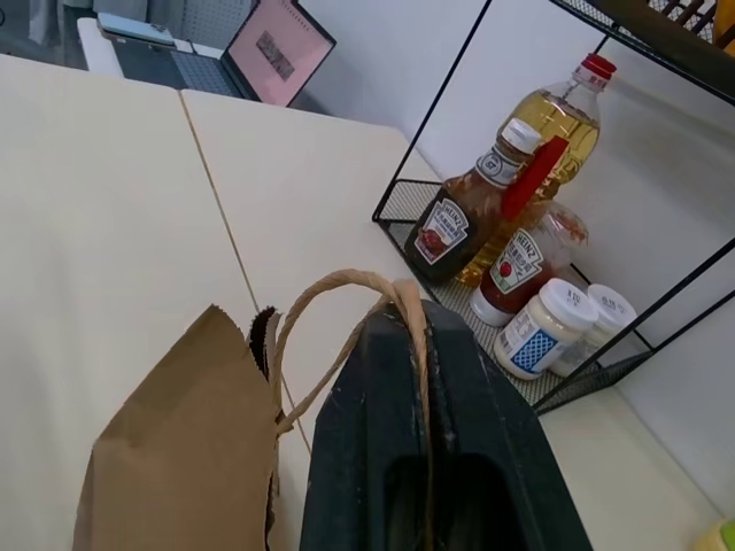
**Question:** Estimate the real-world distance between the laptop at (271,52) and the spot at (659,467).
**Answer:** About 39.7 inches apart.

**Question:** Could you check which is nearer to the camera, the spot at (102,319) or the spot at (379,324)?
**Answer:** The spot at (379,324) is nearer.

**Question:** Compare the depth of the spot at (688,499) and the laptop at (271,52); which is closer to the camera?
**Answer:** It looks like the spot at (688,499) is nearer.

